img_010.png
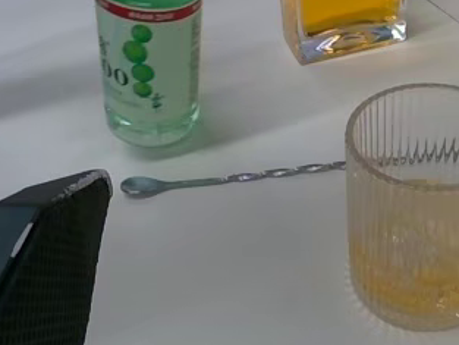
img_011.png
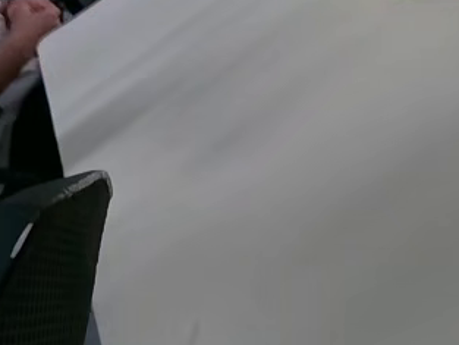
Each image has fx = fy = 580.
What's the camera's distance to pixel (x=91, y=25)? 653 millimetres
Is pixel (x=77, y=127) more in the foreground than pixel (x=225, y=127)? no
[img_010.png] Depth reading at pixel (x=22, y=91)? 471 millimetres
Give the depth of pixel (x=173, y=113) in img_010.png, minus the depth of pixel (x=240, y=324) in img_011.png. 126 millimetres
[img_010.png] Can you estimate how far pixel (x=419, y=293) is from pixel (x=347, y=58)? 240 millimetres
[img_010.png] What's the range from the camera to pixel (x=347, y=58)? 448 millimetres
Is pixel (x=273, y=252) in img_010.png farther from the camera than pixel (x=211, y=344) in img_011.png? yes
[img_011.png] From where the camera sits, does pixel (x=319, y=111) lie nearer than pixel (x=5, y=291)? no
